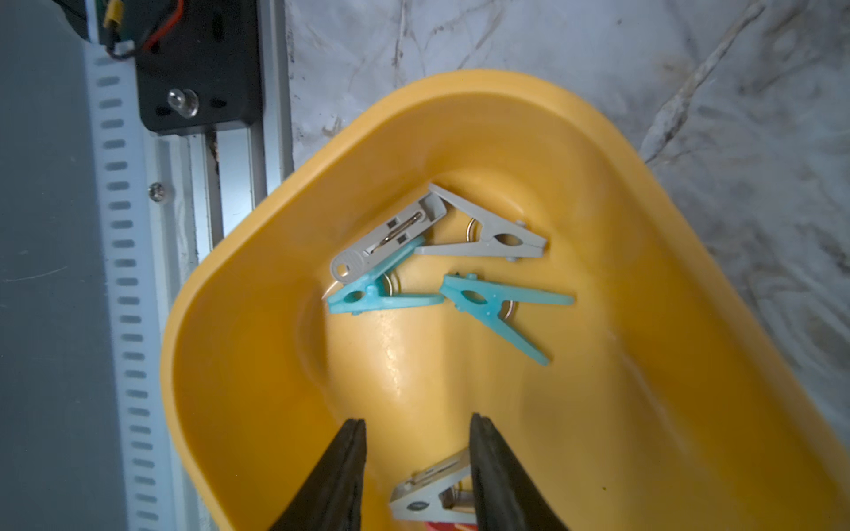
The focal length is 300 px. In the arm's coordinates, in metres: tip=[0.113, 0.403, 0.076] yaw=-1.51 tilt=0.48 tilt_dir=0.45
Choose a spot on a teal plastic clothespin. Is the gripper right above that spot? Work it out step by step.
Teal plastic clothespin: at (476, 295)
Where the gripper would land: (442, 371)
Gap right in the picture: about 0.016 m
Gap up in the picture: about 0.037 m
Picture right, in the arm's axes = (cos(yaw), sin(yaw)) = (cos(-1.51), sin(-1.51)) = (0.061, -0.998)
Picture up, in the arm's axes = (-sin(yaw), cos(yaw)) = (0.998, 0.061)
Move = gap right * picture right + gap up * picture up = 0.016 * (0.061, -0.998) + 0.037 * (0.998, 0.061) = (0.038, -0.014) m
New position = tip + move = (0.113, 0.403) + (0.038, -0.014) = (0.151, 0.389) m
Length of the move = sqrt(0.038^2 + (-0.014)^2) = 0.040 m
Lined up (within 0.02 m)? 0.040 >= 0.02, so no
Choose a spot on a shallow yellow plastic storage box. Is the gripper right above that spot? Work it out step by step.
Shallow yellow plastic storage box: at (665, 428)
Where the gripper would land: (442, 371)
Gap right in the picture: about 0.098 m
Gap up in the picture: about -0.016 m
Picture right, in the arm's axes = (cos(yaw), sin(yaw)) = (cos(-1.51), sin(-1.51)) = (0.061, -0.998)
Picture up, in the arm's axes = (-sin(yaw), cos(yaw)) = (0.998, 0.061)
Move = gap right * picture right + gap up * picture up = 0.098 * (0.061, -0.998) + (-0.016) * (0.998, 0.061) = (-0.010, -0.099) m
New position = tip + move = (0.113, 0.403) + (-0.010, -0.099) = (0.103, 0.304) m
Length of the move = sqrt((-0.010)^2 + (-0.099)^2) = 0.100 m
Lined up (within 0.02 m)? 0.100 >= 0.02, so no
